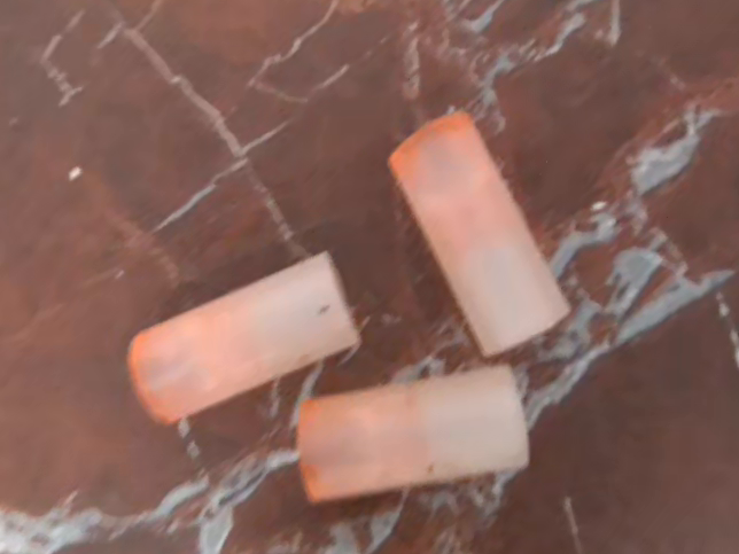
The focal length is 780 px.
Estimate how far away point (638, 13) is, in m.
0.137
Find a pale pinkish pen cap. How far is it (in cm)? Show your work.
Position in the image: (464, 209)
Edge pixels: (423, 127), (529, 337)
Span in pixels = sqrt((529 - 423)^2 + (337 - 127)^2) = 235 px
True span ≈ 3.6 cm
Depth = focal length * true span / span in pixels = 780 * 3.6 / 235 = 11.9 cm
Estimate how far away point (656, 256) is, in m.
0.133
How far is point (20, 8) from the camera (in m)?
0.148
